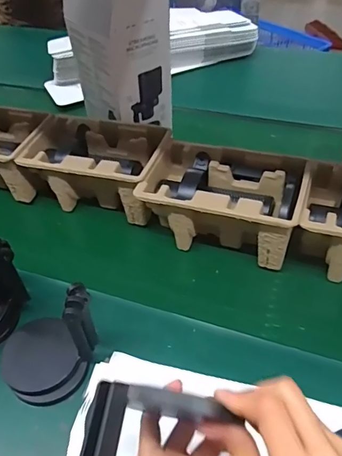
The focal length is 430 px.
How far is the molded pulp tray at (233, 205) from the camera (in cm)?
64.7
